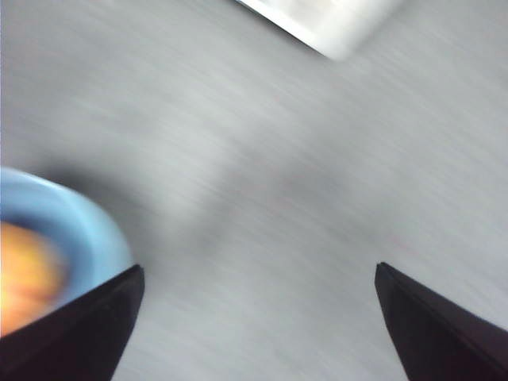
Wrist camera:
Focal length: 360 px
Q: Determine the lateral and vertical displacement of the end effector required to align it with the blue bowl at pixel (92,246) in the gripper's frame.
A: 10.9 cm left and 4.6 cm down
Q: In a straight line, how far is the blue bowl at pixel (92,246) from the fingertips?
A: 15.4 cm
